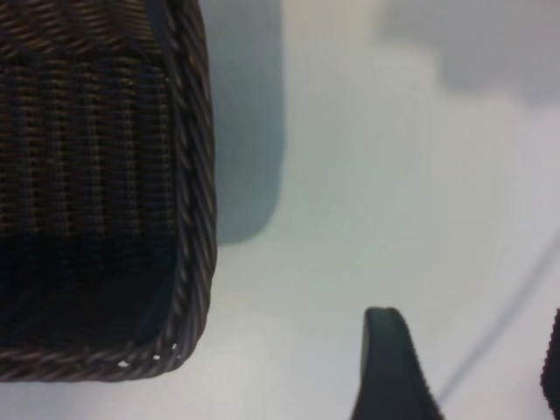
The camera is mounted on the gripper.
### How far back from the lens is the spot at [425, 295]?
~271 millimeters

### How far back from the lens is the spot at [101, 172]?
~279 millimeters

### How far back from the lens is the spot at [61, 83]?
~278 millimeters

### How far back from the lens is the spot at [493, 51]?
~271 millimeters

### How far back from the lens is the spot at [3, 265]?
~281 millimeters

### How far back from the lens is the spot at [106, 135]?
~277 millimeters

